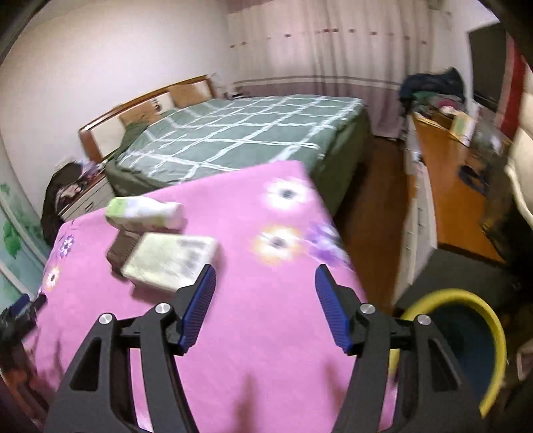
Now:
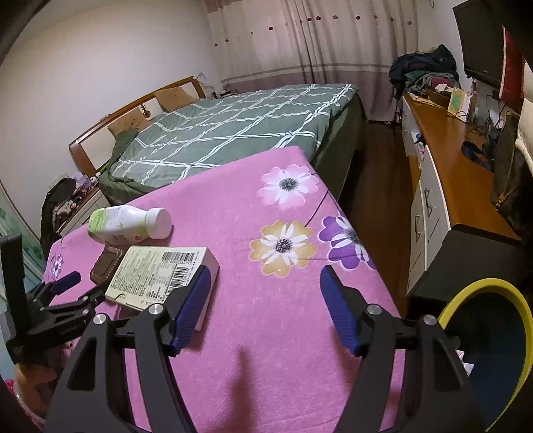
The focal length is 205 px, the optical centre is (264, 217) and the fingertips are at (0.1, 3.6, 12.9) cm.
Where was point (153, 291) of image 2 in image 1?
[170, 270]
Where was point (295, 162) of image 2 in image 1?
[296, 175]
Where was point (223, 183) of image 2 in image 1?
[232, 187]
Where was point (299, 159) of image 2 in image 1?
[301, 173]
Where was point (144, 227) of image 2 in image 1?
[162, 217]
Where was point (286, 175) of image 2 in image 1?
[287, 185]
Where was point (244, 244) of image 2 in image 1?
[246, 240]
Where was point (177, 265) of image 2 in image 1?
[192, 250]
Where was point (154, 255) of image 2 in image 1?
[170, 241]
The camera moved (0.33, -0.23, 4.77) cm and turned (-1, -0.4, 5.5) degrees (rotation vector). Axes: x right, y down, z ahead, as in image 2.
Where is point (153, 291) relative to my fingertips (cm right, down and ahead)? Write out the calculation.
Match in image 1: (170, 270)
Lens distortion: too large to triangulate
Depth by eye: about 15.4 cm
Right of the camera: about -9.8 cm
Down from the camera: about 6.5 cm
From the fingertips = (right, down, depth) - fingertips = (-9.8, 6.5, 15.4) - (0.1, 3.6, 12.9) = (-9.9, 2.9, 2.5) cm
Between the fingers? no
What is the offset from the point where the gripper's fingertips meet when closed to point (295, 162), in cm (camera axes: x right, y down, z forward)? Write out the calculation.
Match in image 1: (296, 175)
Lens distortion: small
With the camera's turn undone = (296, 175) rotated by (1, 0.4, -5.5) degrees = (293, 168)
Disparity in y = 168 - 162 = 6 px, too small to triangulate
Depth by eye: about 27.3 cm
Right of the camera: about 4.3 cm
Down from the camera: about -7.7 cm
From the fingertips = (right, down, depth) - fingertips = (4.3, -7.7, 27.3) - (0.1, 3.6, 12.9) = (4.2, -11.3, 14.4) cm
Between the fingers? no
